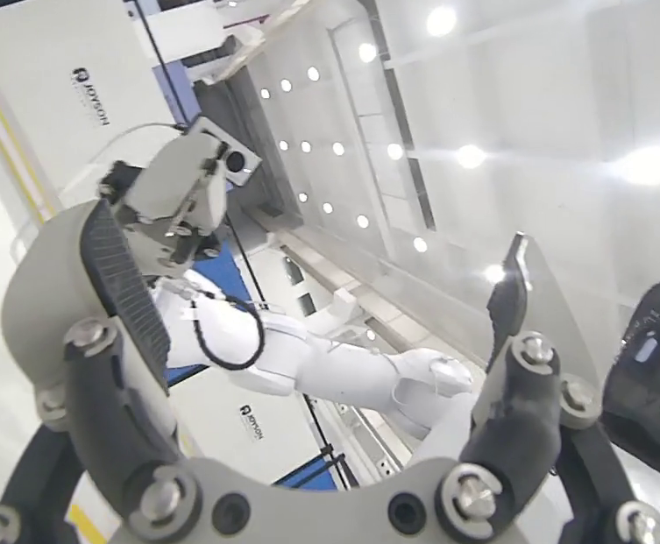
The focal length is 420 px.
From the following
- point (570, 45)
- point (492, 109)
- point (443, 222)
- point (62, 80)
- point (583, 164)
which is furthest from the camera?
point (443, 222)

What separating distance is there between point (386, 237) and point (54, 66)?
9986 millimetres

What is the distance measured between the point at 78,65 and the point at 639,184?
27.558ft

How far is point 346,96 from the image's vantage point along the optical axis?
35.888ft

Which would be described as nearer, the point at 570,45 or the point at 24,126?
the point at 24,126

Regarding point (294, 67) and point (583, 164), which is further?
point (294, 67)

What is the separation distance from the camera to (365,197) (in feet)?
38.692

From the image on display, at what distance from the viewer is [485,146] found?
29.604 feet

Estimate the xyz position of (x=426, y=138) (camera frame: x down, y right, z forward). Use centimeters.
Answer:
(-328.6, 239.2, 1011.0)

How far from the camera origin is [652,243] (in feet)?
24.200

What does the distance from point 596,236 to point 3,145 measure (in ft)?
30.174

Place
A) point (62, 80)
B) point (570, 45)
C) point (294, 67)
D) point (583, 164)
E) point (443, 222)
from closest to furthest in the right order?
point (62, 80) < point (570, 45) < point (583, 164) < point (443, 222) < point (294, 67)

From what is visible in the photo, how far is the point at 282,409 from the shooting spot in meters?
4.287

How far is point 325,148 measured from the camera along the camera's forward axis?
39.589 feet

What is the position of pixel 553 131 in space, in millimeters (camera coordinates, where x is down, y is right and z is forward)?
(-2682, 4312, 7767)

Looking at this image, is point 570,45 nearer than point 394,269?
Yes

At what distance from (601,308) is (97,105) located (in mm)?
9519

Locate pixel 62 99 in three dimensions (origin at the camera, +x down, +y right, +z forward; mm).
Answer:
(-1127, -1764, 2596)

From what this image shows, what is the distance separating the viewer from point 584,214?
8063 mm

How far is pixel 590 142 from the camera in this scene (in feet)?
24.107

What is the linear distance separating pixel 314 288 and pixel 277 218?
2563mm

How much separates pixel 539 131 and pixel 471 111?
61.76 inches

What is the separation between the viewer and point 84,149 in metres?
2.754
